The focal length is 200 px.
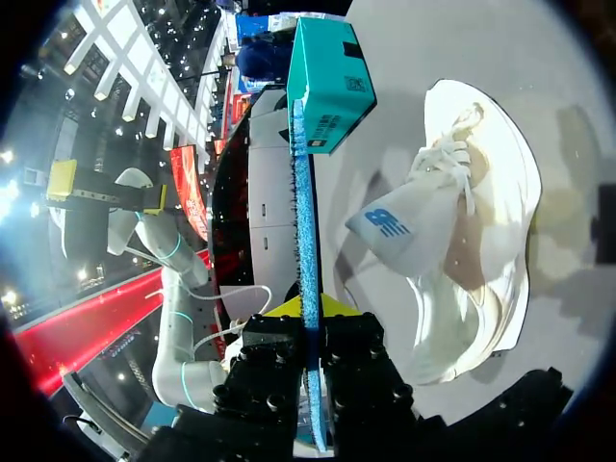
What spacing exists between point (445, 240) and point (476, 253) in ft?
0.083

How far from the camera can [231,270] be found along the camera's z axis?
252.3 centimetres

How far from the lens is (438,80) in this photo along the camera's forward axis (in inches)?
7.20

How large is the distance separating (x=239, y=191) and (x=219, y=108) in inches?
198.54

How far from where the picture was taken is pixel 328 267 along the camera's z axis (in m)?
0.836

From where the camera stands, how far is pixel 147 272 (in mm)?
4187

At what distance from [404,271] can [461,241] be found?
43 mm

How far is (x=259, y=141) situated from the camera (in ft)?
8.297

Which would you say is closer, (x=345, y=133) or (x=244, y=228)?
(x=345, y=133)

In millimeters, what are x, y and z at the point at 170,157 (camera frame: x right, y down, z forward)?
(-4305, -1954, 4910)

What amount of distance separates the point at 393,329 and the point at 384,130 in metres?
0.399

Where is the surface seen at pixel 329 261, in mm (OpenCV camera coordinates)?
(71, 162, 817)

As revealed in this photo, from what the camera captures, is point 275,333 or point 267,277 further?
point 267,277

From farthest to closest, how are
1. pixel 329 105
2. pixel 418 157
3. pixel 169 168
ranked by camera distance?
1. pixel 169 168
2. pixel 329 105
3. pixel 418 157

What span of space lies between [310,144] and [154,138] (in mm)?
6133

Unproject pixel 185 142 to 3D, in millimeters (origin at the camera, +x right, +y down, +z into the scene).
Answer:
(-4149, -2570, 5383)

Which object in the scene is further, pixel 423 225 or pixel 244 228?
pixel 244 228

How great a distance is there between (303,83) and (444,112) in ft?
2.078

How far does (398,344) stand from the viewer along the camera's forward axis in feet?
1.077

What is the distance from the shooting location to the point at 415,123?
257 millimetres

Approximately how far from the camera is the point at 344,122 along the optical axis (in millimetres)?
457

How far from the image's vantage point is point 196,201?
4.991 meters

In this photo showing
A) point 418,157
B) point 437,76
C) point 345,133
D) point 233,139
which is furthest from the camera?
point 233,139
